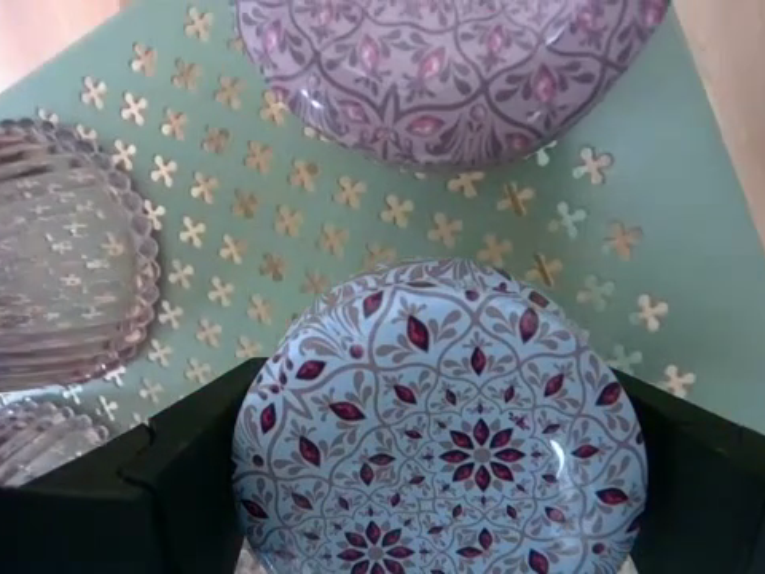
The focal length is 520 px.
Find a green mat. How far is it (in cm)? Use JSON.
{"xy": [708, 287], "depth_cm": 8.8}
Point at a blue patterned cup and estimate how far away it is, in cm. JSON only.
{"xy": [442, 429], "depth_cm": 7.4}
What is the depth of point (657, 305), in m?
0.09
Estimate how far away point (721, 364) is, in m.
0.09
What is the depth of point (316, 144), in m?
0.10
